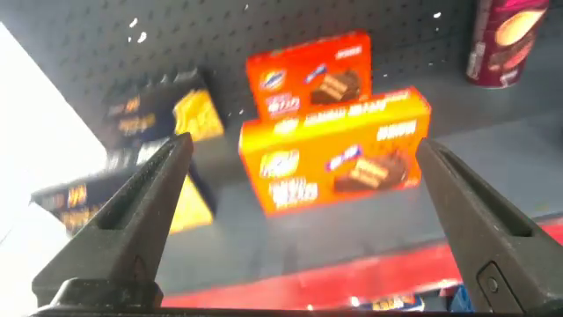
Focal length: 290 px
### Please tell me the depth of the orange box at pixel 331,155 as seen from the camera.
27.3 cm

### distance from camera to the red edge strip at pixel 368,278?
26.5 cm

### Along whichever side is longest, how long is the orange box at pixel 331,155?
17.1 cm

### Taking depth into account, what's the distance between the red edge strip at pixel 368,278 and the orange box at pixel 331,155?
11.9 cm

